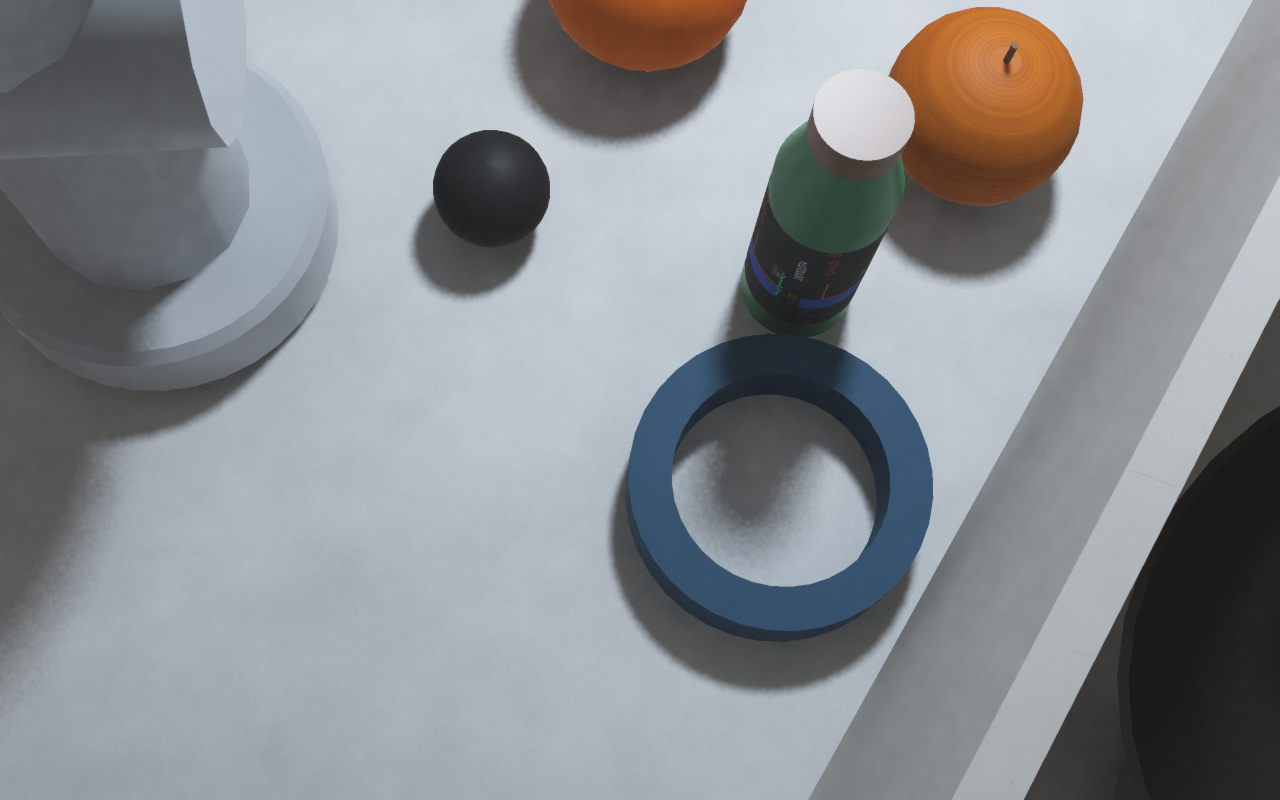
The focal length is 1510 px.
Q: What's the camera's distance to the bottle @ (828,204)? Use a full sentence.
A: The bottle @ (828,204) lies at roughly 46.3 centimetres from the camera.
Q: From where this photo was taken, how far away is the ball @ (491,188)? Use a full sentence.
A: The ball @ (491,188) is at a depth of 52.9 centimetres.
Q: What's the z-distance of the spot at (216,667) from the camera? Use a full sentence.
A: The z-distance from the camera to the spot at (216,667) is 51.5 centimetres.
